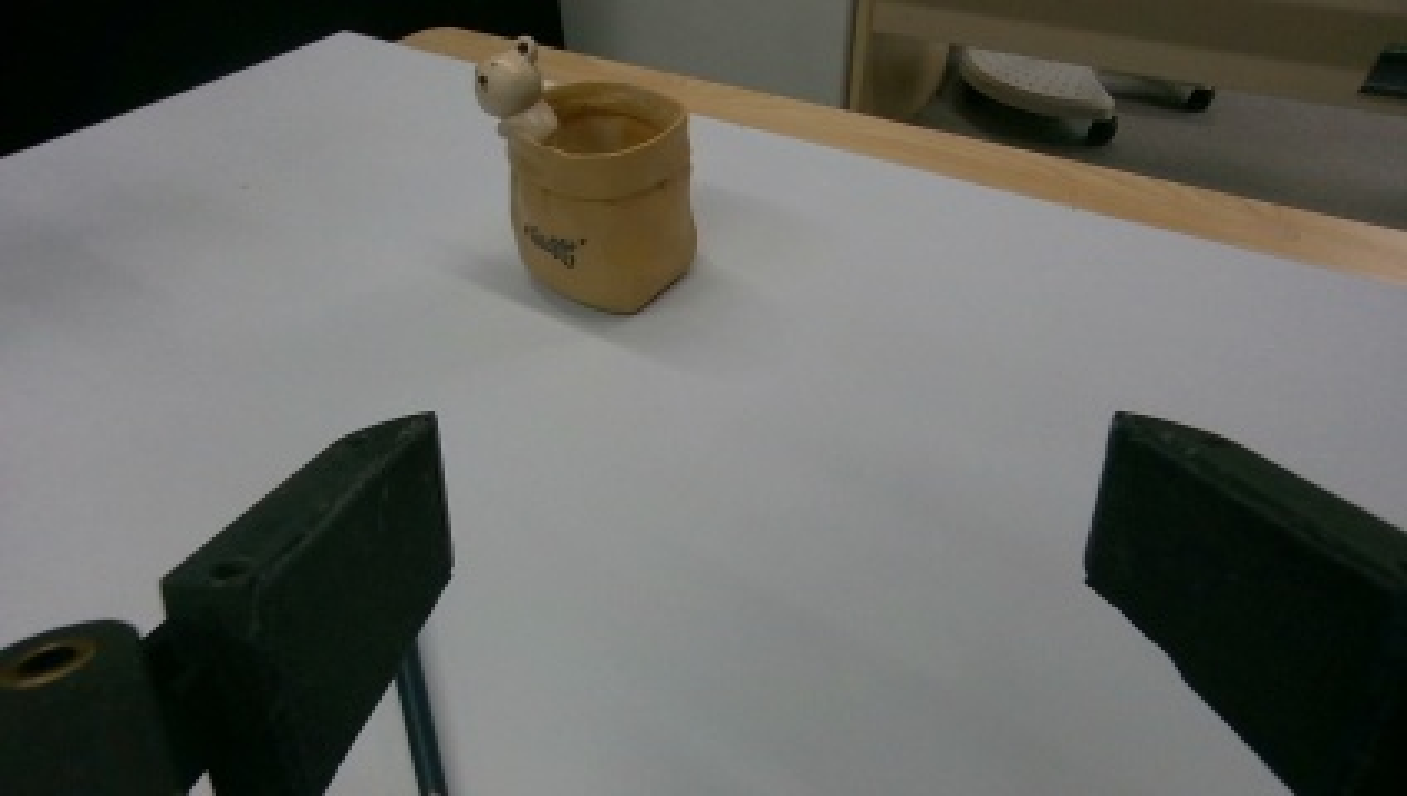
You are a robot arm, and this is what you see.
Would a 4 centimetres slot accommodate the small tan cup widthwise?

No

Guess how far the small tan cup is from the lens.

28.5 centimetres

